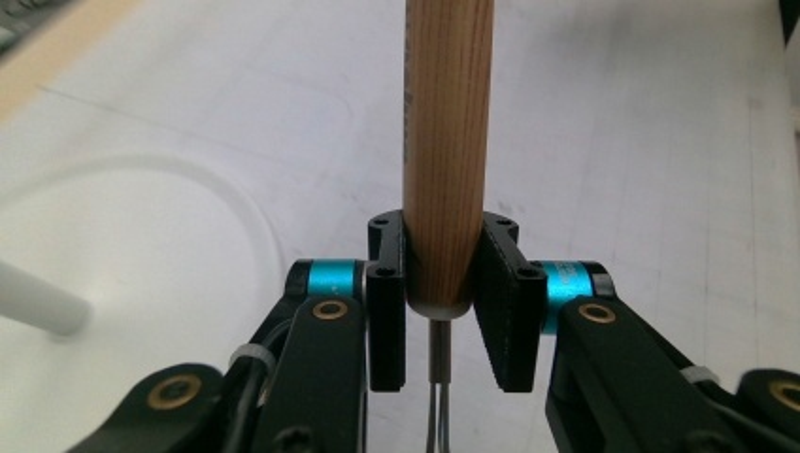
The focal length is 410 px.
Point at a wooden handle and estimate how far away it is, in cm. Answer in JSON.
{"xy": [448, 23], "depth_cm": 7.8}
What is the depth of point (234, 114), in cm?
28.3
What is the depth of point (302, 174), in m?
0.257
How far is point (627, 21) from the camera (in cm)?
33.3
